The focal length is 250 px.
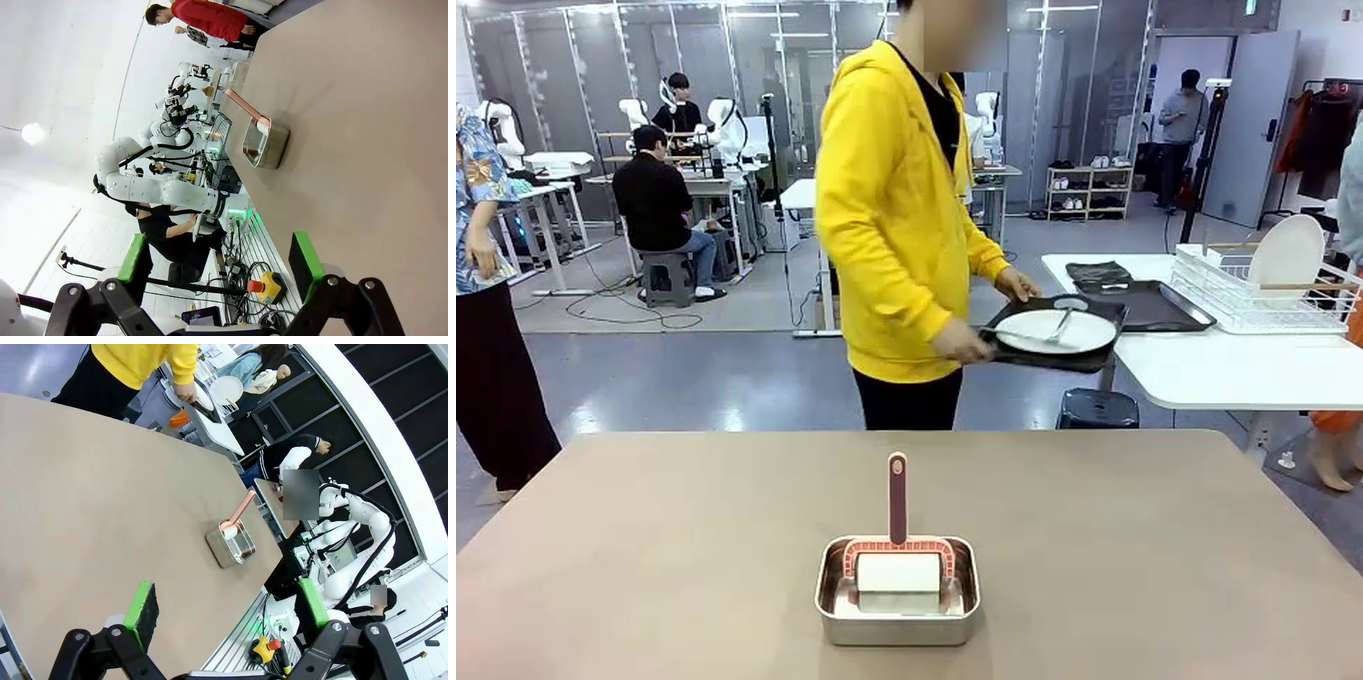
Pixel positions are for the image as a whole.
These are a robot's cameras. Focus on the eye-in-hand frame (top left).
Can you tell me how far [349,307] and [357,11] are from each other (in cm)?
52.7

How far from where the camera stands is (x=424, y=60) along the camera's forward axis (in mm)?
234

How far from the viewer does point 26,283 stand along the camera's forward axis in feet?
6.618

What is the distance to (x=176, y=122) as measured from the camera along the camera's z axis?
1.260 meters

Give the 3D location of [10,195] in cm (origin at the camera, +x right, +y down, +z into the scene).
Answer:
(-352.4, 36.8, 311.4)

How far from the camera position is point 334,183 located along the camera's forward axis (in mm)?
390

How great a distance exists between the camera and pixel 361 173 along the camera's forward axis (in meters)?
0.335

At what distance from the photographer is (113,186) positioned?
101.4cm

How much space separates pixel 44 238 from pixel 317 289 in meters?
3.763

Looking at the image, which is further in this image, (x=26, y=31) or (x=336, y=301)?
(x=26, y=31)

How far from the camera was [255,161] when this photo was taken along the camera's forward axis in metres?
0.646

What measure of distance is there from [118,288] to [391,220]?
0.983 feet

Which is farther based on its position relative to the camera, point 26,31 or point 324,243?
point 26,31

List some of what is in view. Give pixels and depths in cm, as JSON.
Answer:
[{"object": "pan", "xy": [265, 144], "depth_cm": 57.3}, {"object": "table", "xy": [364, 105], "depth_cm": 35.1}]

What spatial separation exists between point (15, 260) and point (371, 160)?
3456mm

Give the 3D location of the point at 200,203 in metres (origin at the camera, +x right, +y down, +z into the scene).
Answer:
(-0.104, 0.133, 1.095)

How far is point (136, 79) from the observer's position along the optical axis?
13.254 ft

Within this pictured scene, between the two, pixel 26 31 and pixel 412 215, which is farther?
pixel 26 31
